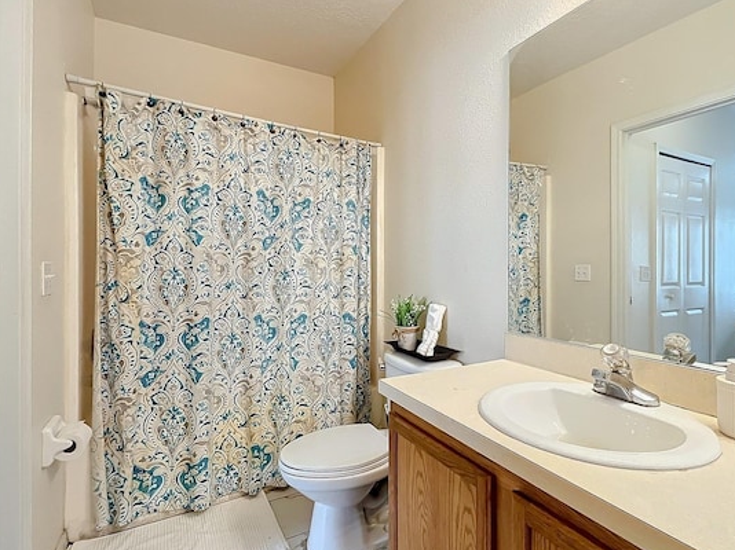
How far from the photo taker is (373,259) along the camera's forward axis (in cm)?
227

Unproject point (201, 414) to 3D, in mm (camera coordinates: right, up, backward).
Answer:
(-765, -652, -1748)

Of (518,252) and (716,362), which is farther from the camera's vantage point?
(518,252)

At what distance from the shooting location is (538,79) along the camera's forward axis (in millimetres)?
1309

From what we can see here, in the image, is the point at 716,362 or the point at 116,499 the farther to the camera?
the point at 116,499

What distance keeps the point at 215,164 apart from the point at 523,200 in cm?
137

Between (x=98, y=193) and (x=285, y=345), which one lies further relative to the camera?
(x=285, y=345)

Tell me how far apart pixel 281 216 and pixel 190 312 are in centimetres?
63

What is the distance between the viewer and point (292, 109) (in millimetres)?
2735

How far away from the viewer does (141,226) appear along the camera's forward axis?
5.46ft

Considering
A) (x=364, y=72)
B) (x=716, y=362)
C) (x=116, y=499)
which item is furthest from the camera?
(x=364, y=72)

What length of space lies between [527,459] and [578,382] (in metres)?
0.54

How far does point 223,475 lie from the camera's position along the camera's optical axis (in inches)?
70.8

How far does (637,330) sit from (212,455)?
1808 millimetres

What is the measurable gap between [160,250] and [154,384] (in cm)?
59

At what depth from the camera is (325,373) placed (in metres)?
2.04

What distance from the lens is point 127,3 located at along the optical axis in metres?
2.10

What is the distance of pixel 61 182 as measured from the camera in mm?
1534

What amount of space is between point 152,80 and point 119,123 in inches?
35.3

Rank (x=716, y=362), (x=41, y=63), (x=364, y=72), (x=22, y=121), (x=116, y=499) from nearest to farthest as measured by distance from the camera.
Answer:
(x=716, y=362), (x=22, y=121), (x=41, y=63), (x=116, y=499), (x=364, y=72)

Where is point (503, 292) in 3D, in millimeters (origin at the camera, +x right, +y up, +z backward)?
(517, -68, -1410)

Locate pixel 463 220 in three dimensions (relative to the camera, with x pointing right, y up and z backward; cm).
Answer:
(41, 23, -160)

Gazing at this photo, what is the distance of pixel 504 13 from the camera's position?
1.41 m
